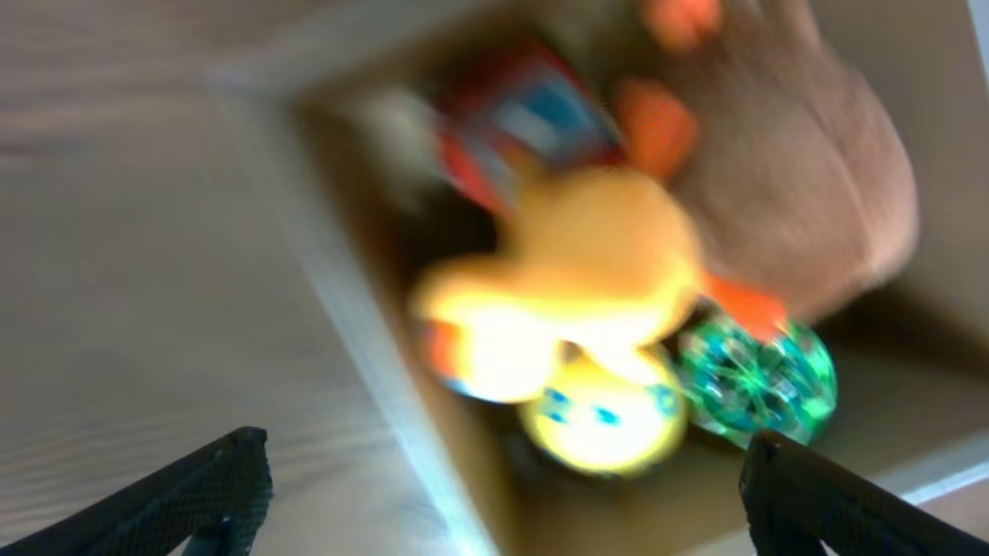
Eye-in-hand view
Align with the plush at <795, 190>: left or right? Right
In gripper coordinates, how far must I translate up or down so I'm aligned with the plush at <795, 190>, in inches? 0.9 inches up
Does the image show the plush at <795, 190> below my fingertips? No
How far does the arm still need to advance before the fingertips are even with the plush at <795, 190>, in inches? Approximately 3.9 inches
